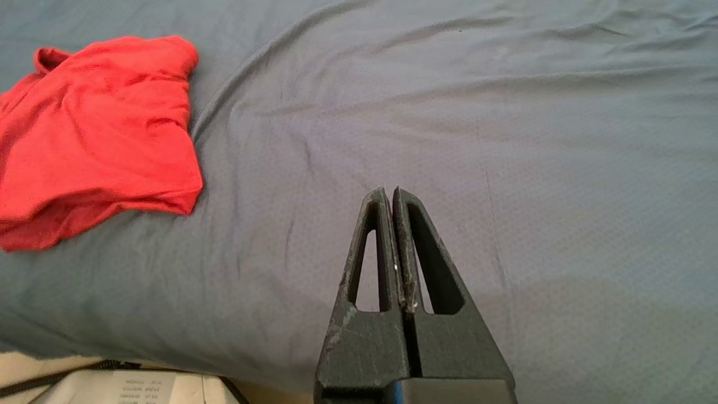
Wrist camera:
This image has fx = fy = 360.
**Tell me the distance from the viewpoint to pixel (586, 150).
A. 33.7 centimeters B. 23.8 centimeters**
A

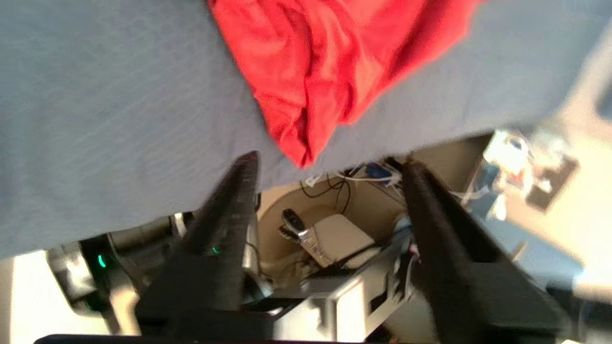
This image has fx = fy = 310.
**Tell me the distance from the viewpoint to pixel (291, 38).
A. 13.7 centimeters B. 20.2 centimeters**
B

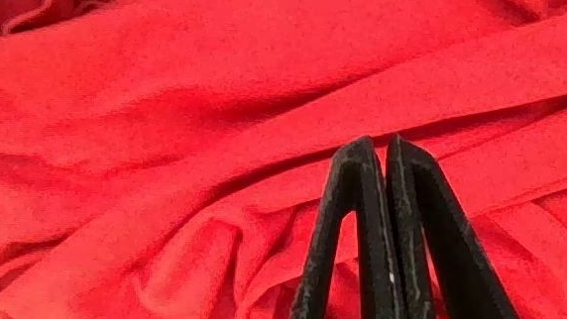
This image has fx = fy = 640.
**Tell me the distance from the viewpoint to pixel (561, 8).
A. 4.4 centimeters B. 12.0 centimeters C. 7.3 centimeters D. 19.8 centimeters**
D

